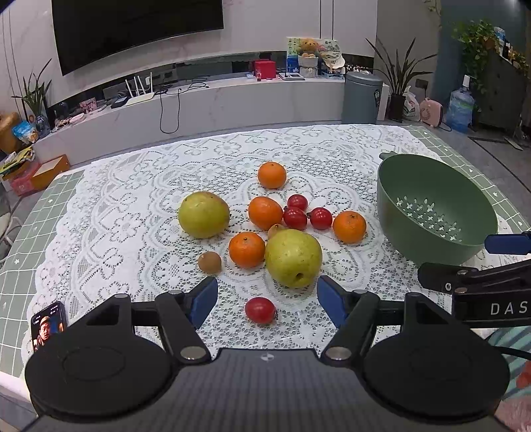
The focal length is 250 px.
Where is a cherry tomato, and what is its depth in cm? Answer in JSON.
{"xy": [261, 311], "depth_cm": 23.3}
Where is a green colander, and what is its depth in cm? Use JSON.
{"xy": [434, 215], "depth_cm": 35.1}
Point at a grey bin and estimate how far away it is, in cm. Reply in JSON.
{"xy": [362, 87], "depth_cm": 127.9}
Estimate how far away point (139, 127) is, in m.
1.391
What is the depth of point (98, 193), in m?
0.423
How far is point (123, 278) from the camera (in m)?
0.284
